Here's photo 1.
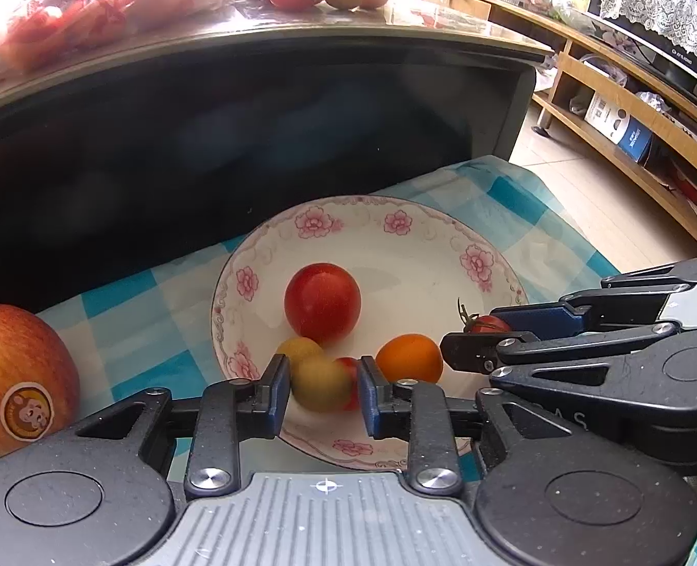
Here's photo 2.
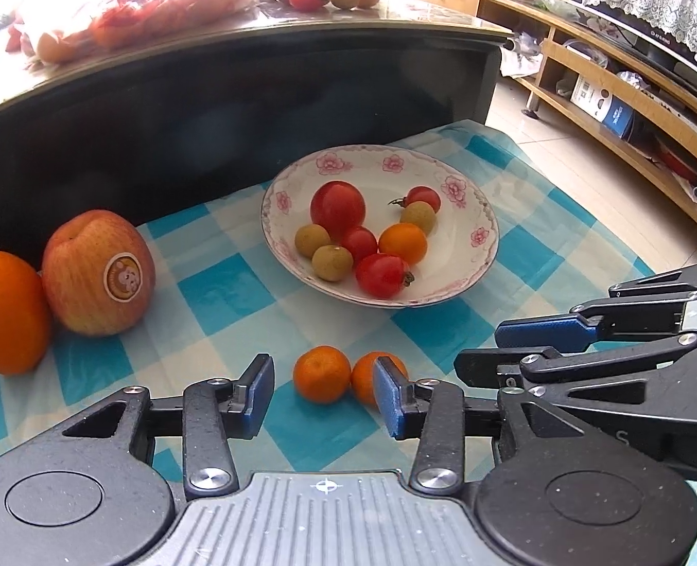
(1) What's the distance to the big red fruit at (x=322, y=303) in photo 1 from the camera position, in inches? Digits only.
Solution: 7.5
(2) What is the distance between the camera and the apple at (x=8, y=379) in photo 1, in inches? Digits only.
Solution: 4.2
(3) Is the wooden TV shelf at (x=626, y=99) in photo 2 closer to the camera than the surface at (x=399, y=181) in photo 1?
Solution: Nope
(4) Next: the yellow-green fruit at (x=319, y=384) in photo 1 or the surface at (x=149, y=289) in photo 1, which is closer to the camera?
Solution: yellow-green fruit at (x=319, y=384) in photo 1
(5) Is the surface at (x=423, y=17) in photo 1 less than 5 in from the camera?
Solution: Nope
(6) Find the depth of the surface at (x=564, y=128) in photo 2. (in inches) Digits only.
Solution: 44.2
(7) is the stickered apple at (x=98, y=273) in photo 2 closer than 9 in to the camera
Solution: Yep
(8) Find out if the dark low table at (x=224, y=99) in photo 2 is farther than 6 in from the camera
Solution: Yep
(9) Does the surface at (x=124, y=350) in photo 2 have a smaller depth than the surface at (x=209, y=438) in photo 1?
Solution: Nope
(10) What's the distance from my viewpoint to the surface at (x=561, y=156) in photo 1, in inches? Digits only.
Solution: 40.0
